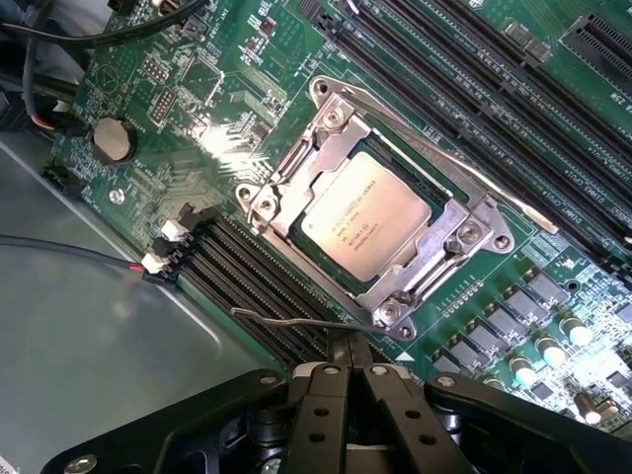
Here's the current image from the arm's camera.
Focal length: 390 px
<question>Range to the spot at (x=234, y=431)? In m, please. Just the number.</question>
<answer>0.093</answer>
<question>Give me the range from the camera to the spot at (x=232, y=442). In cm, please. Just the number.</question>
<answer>9.3</answer>
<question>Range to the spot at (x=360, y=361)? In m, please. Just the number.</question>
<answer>0.128</answer>
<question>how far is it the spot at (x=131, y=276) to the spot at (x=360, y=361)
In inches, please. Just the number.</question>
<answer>4.8</answer>
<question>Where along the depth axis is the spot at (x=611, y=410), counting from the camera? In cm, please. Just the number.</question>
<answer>15.7</answer>
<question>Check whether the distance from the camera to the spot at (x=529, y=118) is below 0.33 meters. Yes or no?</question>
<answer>Yes</answer>
